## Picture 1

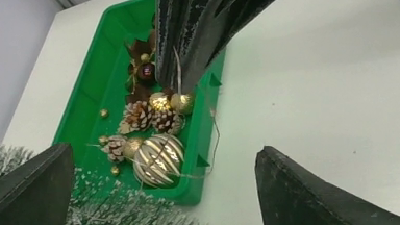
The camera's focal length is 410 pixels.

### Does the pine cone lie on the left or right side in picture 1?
left

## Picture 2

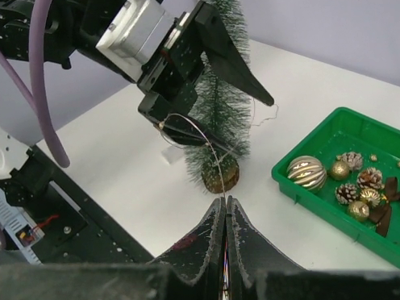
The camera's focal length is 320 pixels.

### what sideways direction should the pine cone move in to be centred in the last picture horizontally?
left

